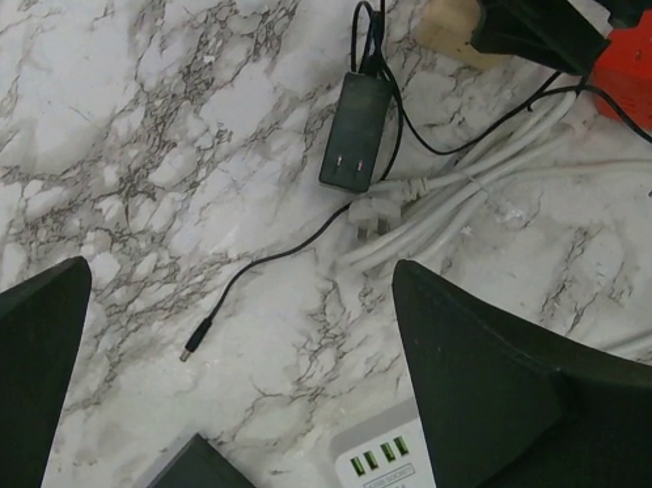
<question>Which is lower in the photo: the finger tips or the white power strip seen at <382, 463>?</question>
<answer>The white power strip seen at <382, 463> is lower in the photo.</answer>
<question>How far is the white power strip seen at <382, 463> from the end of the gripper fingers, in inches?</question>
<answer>About 9.9 in from the white power strip seen at <382, 463>.</answer>
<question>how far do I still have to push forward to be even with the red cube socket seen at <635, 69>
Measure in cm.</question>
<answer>17.2 cm ahead.</answer>
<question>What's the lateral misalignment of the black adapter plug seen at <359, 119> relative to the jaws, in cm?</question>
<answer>From here, 6.8 cm to the right.</answer>
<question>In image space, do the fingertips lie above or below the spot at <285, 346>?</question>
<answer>In the image, the fingertips are above the spot at <285, 346>.</answer>
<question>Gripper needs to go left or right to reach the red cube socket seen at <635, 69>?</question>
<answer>right</answer>
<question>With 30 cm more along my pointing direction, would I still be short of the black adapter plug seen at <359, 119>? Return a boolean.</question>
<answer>False</answer>
